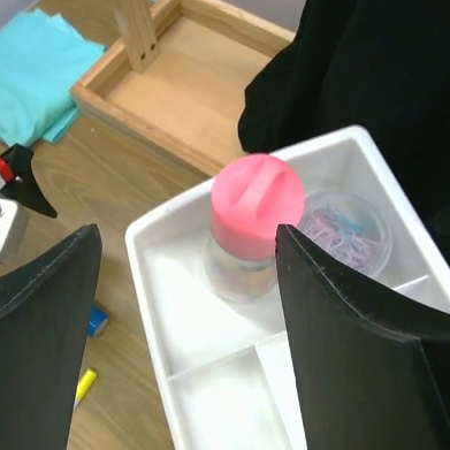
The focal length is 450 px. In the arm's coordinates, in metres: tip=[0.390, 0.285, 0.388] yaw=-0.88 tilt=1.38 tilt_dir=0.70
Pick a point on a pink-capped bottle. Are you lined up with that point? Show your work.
Pink-capped bottle: at (256, 190)
Going straight down, the gripper lands at: (210, 330)
Gap right in the image ≈ 0.026 m
Gap up in the image ≈ 0.032 m
Image right, in the arm's axes = (cos(yaw), sin(yaw)) = (cos(-0.88), sin(-0.88)) = (0.637, -0.771)
Image up, in the arm's axes = (-sin(yaw), cos(yaw)) = (0.771, 0.637)
Move = gap right * image right + gap up * image up = 0.026 * (0.637, -0.771) + 0.032 * (0.771, 0.637) = (0.041, 0.000) m
New position = tip + move = (0.390, 0.285) + (0.041, 0.000) = (0.431, 0.285) m
Distance to move = sqrt(0.041^2 + 0.000^2) = 0.041 m
Lined up (within 0.02 m)? 0.041 >= 0.02, so no
